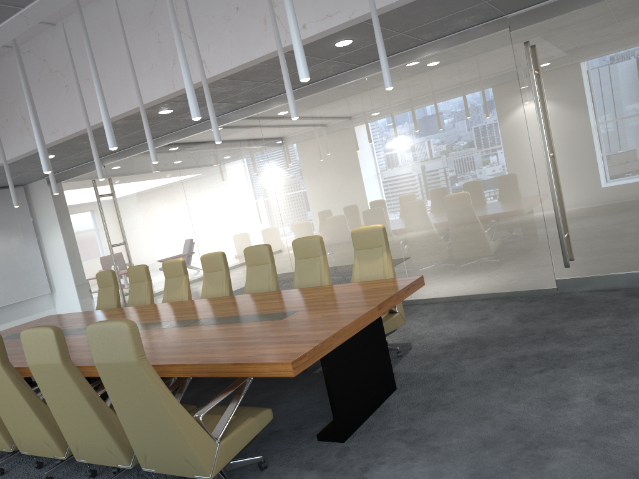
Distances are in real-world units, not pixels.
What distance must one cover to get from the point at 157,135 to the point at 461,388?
7.30 m

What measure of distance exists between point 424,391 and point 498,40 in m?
4.46

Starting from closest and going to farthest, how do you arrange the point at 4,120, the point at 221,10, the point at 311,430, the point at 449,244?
the point at 311,430
the point at 221,10
the point at 449,244
the point at 4,120

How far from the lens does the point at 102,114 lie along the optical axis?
4.65m

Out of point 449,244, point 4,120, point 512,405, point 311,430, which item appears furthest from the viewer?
point 4,120

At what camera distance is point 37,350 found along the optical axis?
3.84 metres

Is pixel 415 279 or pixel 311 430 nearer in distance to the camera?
pixel 311 430

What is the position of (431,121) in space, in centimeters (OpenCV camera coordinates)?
(151, -158, 745)

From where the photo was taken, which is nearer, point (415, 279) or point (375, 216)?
point (415, 279)

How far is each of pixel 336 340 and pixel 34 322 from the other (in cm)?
632

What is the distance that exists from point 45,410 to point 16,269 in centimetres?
904

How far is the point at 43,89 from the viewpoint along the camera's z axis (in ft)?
26.9

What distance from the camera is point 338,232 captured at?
853 centimetres

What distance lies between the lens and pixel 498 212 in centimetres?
721

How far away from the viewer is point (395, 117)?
303 inches

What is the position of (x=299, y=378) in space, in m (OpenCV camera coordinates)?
(-0.22, 1.49, 5.92)

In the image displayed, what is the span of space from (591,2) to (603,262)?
3.01 meters

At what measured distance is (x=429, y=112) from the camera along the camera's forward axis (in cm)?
744

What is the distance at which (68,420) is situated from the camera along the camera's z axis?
4.03 m

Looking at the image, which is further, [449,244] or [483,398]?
[449,244]

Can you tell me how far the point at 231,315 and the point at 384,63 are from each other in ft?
9.12

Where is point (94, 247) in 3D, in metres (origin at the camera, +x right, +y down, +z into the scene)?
(-4.77, 0.17, 11.74)

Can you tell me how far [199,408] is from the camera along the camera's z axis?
4.33 metres
